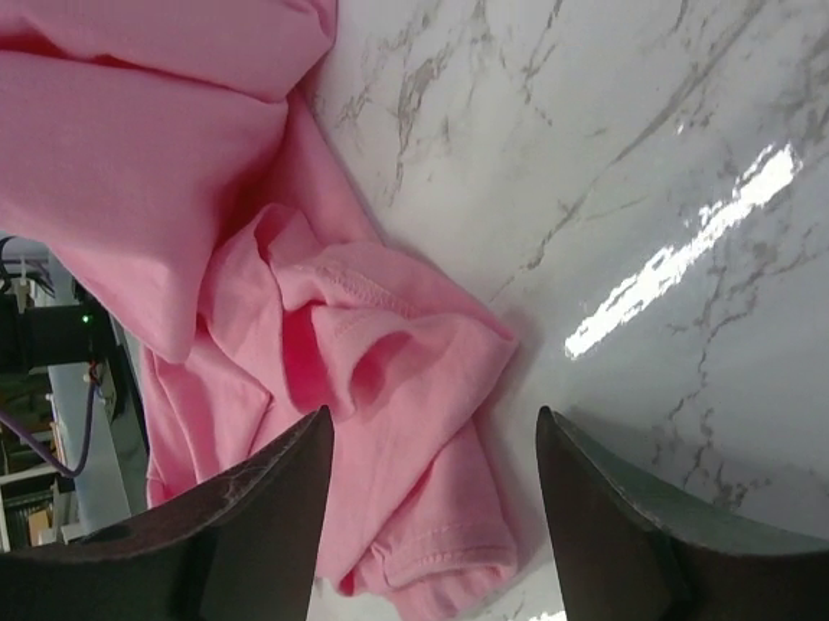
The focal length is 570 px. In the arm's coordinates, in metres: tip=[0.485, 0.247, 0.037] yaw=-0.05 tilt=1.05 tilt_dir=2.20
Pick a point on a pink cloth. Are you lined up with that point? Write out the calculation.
Pink cloth: at (153, 147)
Spot straight below the gripper: (499, 409)
Gap right in the image ≈ -0.106 m
Gap up in the image ≈ 0.085 m
Image right, in the arm's axes = (cos(yaw), sin(yaw)) = (cos(-0.05), sin(-0.05)) = (0.999, -0.050)
Image up, in the arm's axes = (-sin(yaw), cos(yaw)) = (0.050, 0.999)
Move = gap right × image right + gap up × image up = -0.106 × (0.999, -0.050) + 0.085 × (0.050, 0.999) = (-0.102, 0.090) m
Goal = tip + move = (0.485, 0.247) + (-0.102, 0.090) = (0.383, 0.337) m
Length of the move = √((-0.102)² + 0.090²) = 0.136 m
Lined up (within 0.02 m)? 0.136 ≥ 0.02, so no
